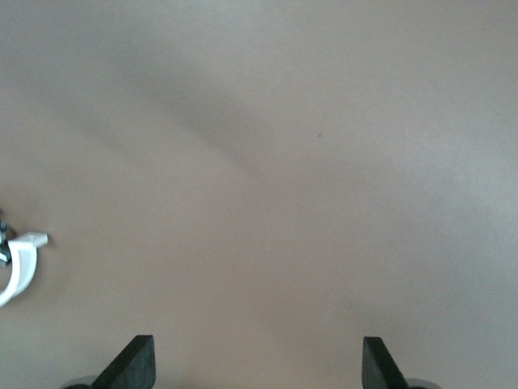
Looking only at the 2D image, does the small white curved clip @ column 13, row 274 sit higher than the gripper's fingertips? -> yes
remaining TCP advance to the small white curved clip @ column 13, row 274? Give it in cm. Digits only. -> 20.4
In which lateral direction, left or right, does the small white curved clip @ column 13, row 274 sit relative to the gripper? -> left
